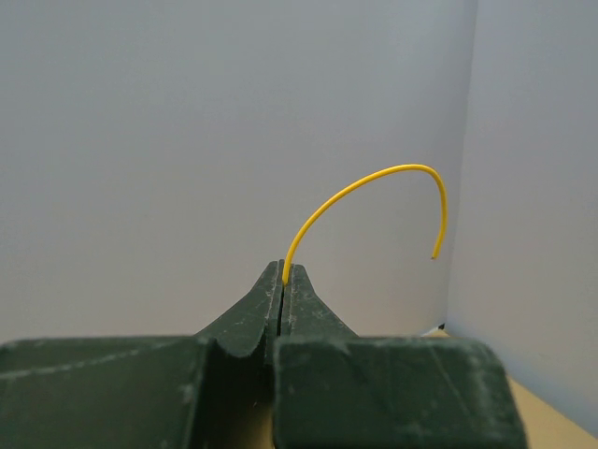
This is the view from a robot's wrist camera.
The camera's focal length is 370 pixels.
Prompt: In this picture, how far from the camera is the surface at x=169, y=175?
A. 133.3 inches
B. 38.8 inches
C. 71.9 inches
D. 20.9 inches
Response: D.

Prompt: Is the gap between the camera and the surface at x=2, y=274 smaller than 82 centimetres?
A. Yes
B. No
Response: A.

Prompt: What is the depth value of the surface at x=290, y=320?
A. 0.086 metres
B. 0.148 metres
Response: A.

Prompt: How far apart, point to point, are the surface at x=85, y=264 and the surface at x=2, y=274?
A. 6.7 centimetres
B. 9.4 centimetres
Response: B.

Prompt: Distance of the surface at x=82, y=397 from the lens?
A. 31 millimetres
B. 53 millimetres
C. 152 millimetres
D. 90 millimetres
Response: A.

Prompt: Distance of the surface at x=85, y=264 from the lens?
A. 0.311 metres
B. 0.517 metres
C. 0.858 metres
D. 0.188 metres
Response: B.

